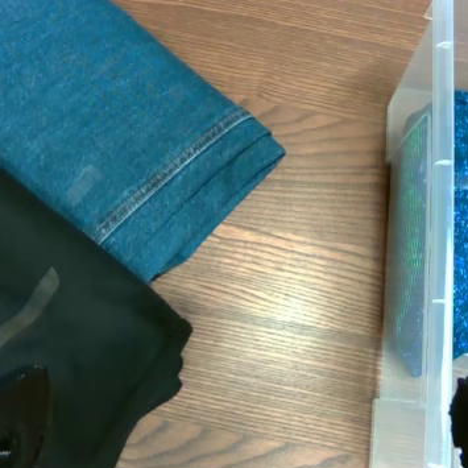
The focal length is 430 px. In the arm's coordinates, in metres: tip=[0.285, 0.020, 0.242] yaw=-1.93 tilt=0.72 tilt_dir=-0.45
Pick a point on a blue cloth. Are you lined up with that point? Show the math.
Blue cloth: pixel (44, 79)
Where the gripper would land if lowered straight down: (225, 363)
Offset right in the picture: about -0.146 m
Offset up in the picture: about 0.208 m
Picture right, in the arm's axes = (cos(yaw), sin(yaw)) = (cos(-1.93), sin(-1.93)) = (-0.352, -0.936)
Picture up, in the arm's axes = (-sin(yaw), cos(yaw)) = (0.936, -0.352)
Move = offset right * picture right + offset up * picture up = -0.146 * (-0.352, -0.936) + 0.208 * (0.936, -0.352) = (0.246, 0.063) m
Goal = tip + move = (0.285, 0.020) + (0.246, 0.063) = (0.531, 0.083) m
Length of the move = sqrt(0.246^2 + 0.063^2) = 0.254 m
Lined up (within 0.02 m)? 0.254 >= 0.02, so no
